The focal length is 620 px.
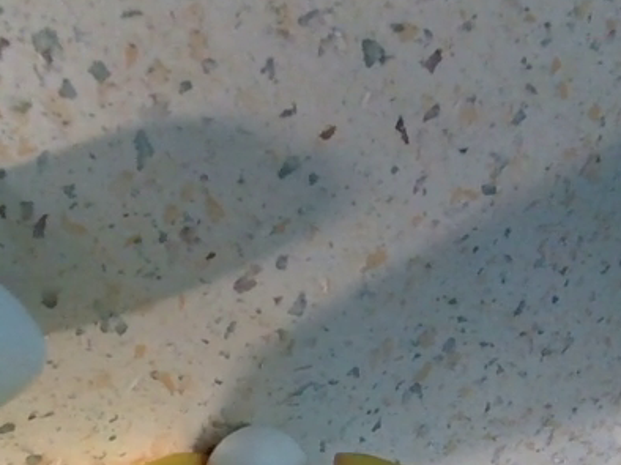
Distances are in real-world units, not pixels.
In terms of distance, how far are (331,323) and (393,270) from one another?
0.041ft

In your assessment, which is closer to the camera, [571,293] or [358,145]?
[358,145]

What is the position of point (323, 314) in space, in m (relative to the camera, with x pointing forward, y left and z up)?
(0.092, -0.002, -0.012)

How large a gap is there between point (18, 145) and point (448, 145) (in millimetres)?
59

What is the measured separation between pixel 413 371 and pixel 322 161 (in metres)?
0.04

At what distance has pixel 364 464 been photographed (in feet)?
0.28

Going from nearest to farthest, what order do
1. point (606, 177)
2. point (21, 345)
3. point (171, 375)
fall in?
point (21, 345)
point (171, 375)
point (606, 177)

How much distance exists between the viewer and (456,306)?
10.6cm

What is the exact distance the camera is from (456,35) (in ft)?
0.29

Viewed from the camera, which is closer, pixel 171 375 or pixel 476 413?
pixel 171 375

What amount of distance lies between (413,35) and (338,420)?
6.0cm

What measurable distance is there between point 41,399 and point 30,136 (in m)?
0.03

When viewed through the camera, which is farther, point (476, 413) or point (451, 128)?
point (476, 413)

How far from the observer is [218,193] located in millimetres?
78

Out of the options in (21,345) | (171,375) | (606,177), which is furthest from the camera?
(606,177)

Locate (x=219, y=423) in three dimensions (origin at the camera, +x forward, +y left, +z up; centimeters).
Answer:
(9.0, 1.3, -2.8)

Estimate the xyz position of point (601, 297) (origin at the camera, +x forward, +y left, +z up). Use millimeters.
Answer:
(125, -57, -13)

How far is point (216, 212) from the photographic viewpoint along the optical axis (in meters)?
0.08

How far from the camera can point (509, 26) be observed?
91mm

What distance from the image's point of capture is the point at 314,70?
7.9cm

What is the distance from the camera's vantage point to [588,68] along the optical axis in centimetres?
10.2

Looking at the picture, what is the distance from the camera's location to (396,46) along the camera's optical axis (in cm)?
8.3
